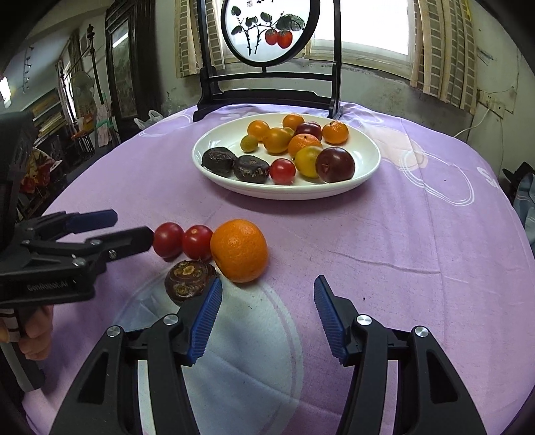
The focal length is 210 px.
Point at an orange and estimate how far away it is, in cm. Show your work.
Pixel: (238, 247)
Edges: (226, 222), (254, 279)
Apparent size = √((254 − 226)² + (279 − 222)²) = 64 px
Physical size ≈ 4.5 cm
Distance = focal length × physical size / apparent size = 210 × 4.5 / 64 = 14.8 cm
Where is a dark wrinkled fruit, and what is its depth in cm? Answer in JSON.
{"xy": [218, 159], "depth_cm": 22.4}
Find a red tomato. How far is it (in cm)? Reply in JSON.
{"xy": [168, 234], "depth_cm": 16.5}
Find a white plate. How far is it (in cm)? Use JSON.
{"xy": [227, 135], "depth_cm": 31.7}
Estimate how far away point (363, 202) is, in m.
0.21
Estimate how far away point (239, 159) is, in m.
0.22
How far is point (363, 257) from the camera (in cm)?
16.5
